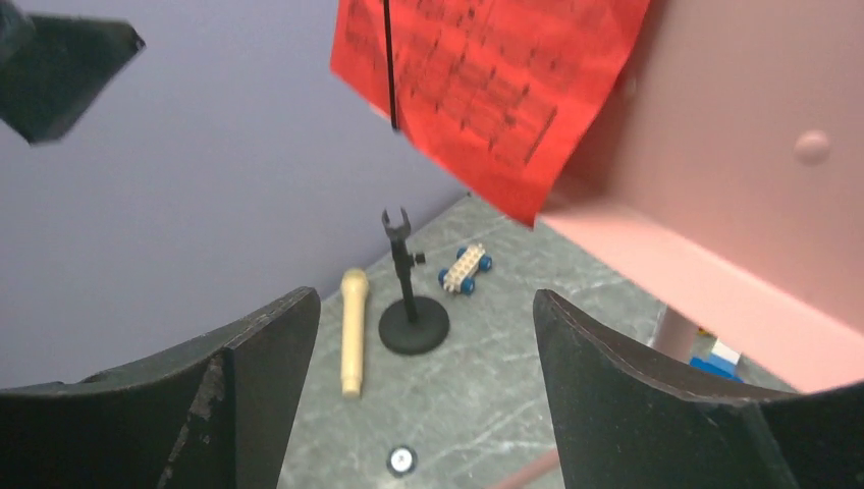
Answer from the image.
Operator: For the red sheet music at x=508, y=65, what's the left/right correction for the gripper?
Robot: Right 3.6 cm
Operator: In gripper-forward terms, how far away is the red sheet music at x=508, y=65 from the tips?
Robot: 10.3 cm
